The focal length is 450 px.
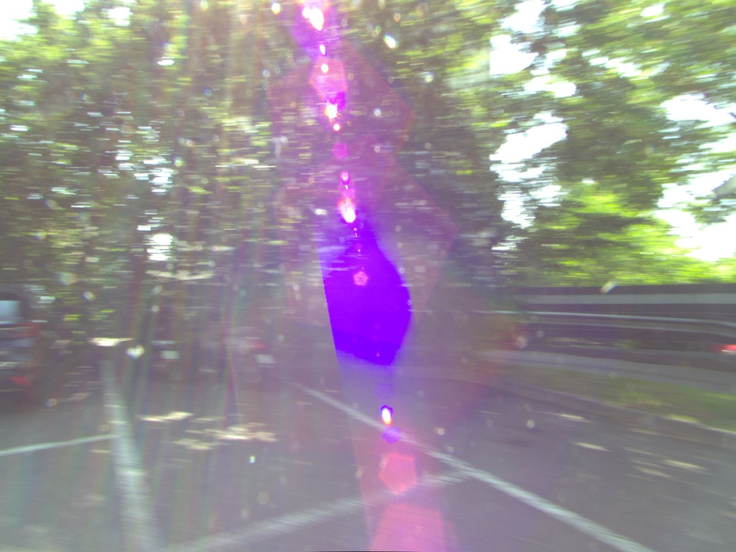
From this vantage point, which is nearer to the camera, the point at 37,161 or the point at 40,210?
the point at 37,161

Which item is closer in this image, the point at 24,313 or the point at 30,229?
the point at 24,313

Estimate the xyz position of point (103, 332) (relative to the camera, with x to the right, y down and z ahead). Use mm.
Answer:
(-5749, 1182, 9720)

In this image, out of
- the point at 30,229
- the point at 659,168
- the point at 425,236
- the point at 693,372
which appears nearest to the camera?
the point at 425,236

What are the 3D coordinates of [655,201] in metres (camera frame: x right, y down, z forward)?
(6.85, -1.70, 10.91)

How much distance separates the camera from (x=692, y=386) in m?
7.07

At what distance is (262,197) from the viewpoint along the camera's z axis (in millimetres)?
8622

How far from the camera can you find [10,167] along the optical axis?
8242 millimetres

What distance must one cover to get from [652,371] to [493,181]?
16.7ft

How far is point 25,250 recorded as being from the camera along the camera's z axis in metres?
9.14

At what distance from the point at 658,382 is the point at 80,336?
35.0 ft

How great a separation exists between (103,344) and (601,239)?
999 cm

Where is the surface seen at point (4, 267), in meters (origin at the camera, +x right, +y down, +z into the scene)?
(-7.85, -0.16, 9.67)

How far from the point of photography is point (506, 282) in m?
6.31

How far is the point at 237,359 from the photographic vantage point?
6.47 metres

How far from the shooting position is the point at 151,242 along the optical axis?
32.1 feet

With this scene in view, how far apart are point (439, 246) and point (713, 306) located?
6345 mm

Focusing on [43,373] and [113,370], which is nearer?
[43,373]

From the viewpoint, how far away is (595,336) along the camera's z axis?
10703mm

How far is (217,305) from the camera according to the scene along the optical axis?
8.25m

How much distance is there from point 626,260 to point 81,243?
48.5ft

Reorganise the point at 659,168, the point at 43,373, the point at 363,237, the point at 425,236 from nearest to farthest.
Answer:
the point at 43,373 → the point at 425,236 → the point at 363,237 → the point at 659,168

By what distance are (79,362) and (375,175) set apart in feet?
22.8
